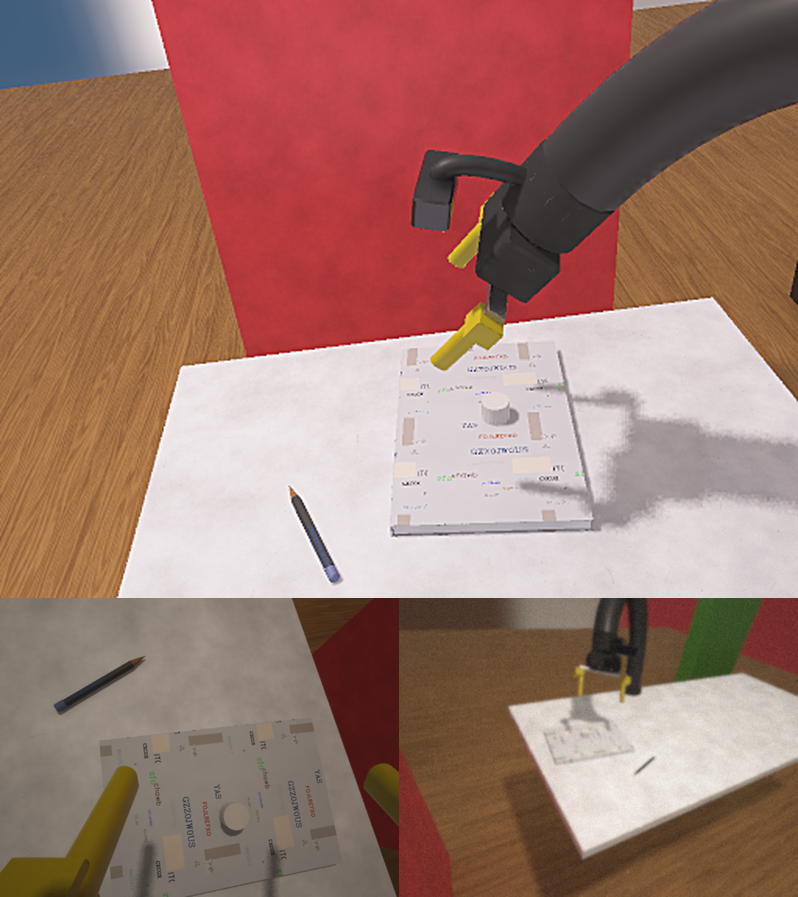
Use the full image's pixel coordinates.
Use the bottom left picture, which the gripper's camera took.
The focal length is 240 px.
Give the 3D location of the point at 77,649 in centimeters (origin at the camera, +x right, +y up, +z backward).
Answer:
(-13.6, 11.0, -26.8)

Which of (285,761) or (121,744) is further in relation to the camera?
(285,761)

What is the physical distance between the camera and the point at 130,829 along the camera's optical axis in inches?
9.17

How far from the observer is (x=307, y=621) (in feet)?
3.89

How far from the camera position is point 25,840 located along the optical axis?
0.758 feet

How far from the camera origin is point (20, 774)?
0.24m

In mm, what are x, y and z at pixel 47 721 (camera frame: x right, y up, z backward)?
(-159, 28, -251)

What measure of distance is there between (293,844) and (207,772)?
4.67 inches

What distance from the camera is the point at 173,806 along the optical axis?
0.793 ft

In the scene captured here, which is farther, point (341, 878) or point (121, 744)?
point (341, 878)

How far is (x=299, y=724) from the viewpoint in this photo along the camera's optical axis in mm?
275

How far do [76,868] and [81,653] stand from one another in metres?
0.26

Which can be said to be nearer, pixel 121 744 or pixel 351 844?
pixel 121 744

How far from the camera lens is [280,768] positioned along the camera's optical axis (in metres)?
0.26

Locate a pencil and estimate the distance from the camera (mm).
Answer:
(96, 684), 256 mm

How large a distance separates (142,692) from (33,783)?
144 mm

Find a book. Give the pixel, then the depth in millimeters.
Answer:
[193,794], 246 millimeters

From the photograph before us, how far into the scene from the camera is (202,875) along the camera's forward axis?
23.5cm

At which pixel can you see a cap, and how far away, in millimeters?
(234, 815), 229 millimeters

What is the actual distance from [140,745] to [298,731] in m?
0.18
